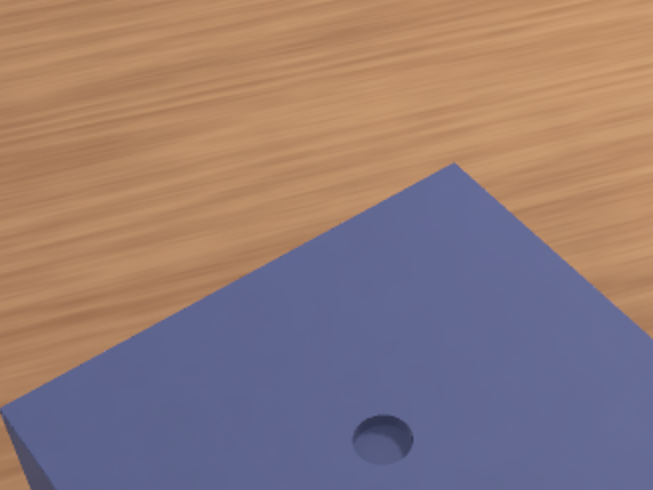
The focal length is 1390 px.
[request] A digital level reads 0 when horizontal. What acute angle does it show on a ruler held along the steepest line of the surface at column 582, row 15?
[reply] 0 degrees
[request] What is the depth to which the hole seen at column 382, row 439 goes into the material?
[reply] 0.2 in
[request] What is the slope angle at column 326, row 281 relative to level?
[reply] 0 degrees
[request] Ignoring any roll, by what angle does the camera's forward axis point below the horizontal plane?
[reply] 47 degrees
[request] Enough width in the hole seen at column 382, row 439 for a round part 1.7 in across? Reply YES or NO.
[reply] NO
